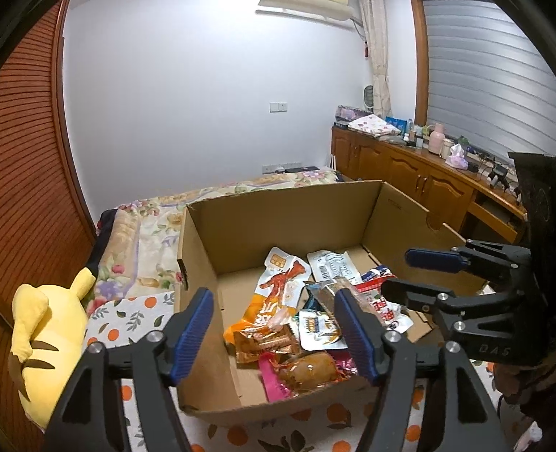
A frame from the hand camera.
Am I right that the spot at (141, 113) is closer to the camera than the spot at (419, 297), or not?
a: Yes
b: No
b

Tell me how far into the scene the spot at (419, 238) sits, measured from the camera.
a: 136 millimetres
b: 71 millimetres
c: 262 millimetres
c

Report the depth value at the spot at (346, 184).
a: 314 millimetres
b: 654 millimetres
a

